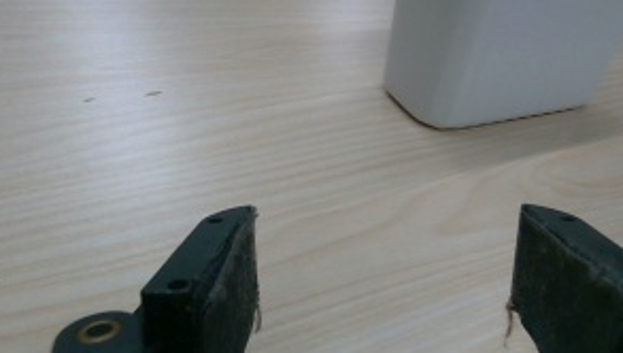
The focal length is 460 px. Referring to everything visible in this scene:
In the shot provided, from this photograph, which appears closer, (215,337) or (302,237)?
(215,337)

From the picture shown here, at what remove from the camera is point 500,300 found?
0.566ft

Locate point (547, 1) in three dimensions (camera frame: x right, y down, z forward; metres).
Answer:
(0.119, -0.088, 0.228)

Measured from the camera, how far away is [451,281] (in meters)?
0.179

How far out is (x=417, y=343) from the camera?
0.156m

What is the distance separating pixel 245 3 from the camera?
0.404 metres

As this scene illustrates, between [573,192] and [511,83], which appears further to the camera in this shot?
[511,83]

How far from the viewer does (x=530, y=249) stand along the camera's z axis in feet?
0.299

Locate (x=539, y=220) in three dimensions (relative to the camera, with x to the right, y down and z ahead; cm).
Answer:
(4.6, 0.9, 9.0)

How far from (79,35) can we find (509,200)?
0.950 feet

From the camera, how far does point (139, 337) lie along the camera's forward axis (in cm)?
6.5

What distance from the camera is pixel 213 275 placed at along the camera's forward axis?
7.5 cm

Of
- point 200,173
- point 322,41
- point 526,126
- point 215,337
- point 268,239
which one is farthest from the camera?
point 322,41

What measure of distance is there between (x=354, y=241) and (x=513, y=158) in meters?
0.118

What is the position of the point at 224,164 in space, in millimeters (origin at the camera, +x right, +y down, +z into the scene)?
(-41, -5, 226)

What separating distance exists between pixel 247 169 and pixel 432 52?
0.376 ft

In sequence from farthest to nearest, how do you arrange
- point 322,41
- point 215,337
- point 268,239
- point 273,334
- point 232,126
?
point 322,41 → point 232,126 → point 268,239 → point 273,334 → point 215,337

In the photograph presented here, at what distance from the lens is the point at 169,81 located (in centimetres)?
28.5

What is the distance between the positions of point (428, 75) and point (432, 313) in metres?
0.138

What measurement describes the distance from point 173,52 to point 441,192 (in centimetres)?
20.1

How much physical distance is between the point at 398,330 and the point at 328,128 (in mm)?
128

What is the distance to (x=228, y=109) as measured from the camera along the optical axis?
0.867 feet

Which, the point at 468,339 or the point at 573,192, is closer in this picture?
the point at 468,339
